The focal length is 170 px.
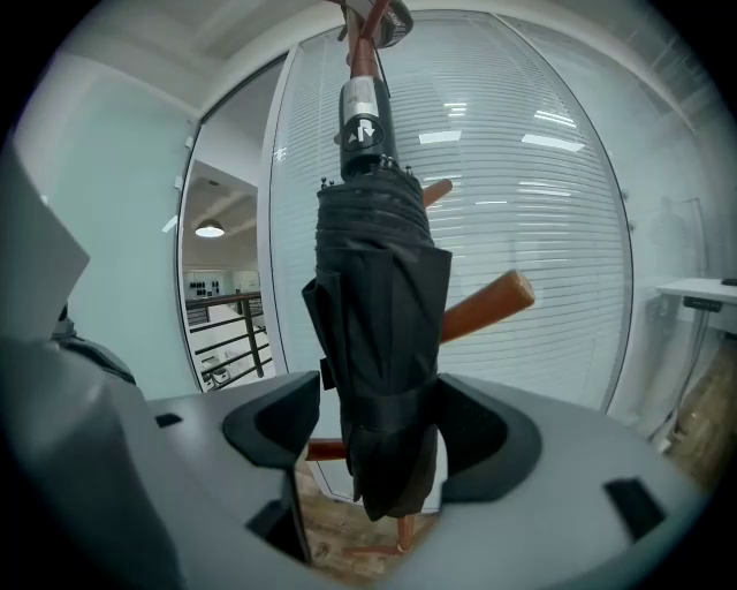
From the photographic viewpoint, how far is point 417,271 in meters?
0.07

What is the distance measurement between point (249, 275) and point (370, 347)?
6332 mm

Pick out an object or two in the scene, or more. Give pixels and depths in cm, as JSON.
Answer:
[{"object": "folded black umbrella", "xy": [380, 312], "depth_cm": 7.2}]

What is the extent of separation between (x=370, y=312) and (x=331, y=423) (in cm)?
59.5

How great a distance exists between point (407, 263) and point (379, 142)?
0.277 feet

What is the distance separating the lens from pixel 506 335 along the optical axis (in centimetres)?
32.7

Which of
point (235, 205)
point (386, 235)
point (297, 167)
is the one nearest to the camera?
point (386, 235)

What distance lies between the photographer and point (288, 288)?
1.466 feet

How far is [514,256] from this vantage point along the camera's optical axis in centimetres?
31.1

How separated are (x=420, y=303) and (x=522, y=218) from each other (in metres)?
0.42

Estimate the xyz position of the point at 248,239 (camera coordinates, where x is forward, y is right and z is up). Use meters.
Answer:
(3.992, -3.304, 1.387)

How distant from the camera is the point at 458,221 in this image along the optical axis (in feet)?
1.10

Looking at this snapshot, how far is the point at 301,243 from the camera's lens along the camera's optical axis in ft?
1.41

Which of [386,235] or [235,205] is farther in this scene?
[235,205]

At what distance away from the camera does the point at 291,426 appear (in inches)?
2.87

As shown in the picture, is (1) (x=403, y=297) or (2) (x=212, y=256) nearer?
(1) (x=403, y=297)

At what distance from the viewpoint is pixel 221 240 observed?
368.1 cm

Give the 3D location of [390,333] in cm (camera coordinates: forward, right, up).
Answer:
(7.4, 0.8, -1.9)
